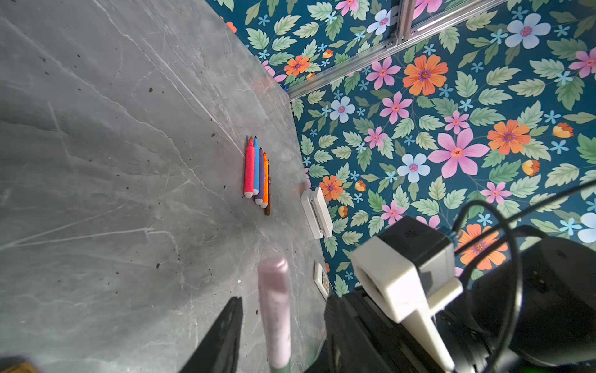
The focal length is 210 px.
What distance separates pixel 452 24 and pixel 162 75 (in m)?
0.819

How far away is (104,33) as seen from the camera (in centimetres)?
20.7

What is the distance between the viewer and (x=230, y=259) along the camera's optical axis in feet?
0.969

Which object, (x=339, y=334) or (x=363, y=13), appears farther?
(x=363, y=13)

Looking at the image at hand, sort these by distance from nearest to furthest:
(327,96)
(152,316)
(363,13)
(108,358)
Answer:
(108,358) → (152,316) → (363,13) → (327,96)

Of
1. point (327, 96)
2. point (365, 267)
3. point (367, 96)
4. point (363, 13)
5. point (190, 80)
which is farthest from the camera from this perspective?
point (327, 96)

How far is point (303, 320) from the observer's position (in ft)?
1.497

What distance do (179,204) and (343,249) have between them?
636mm

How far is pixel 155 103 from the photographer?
241 millimetres

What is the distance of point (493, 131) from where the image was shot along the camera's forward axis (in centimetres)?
58.5

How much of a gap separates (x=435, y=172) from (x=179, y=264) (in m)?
0.721

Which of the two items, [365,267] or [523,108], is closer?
[365,267]

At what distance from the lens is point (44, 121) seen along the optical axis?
15.2 cm

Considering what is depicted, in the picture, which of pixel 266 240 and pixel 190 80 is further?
pixel 266 240

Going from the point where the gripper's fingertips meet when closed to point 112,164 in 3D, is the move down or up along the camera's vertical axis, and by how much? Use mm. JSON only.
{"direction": "up", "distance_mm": 71}

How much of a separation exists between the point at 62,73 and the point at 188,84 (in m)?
0.148

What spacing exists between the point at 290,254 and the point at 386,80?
0.621 m

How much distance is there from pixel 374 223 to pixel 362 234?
5.2 centimetres

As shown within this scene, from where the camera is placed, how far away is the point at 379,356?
61mm

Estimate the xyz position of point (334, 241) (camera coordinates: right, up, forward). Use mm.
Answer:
(176, -180, 763)

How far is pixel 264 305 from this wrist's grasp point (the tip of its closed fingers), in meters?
0.021

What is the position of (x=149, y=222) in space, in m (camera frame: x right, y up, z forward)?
(-0.134, -0.030, 0.205)

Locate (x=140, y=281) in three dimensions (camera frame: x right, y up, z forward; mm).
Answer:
(-129, -77, 185)

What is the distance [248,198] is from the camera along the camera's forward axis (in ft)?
1.220

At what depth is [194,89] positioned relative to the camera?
309mm

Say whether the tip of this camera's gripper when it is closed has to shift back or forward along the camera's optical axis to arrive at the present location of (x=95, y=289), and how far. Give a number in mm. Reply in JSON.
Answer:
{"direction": "forward", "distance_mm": 62}

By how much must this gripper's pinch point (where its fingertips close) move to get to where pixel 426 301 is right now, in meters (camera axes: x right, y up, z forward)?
(0.079, -0.007, 0.021)
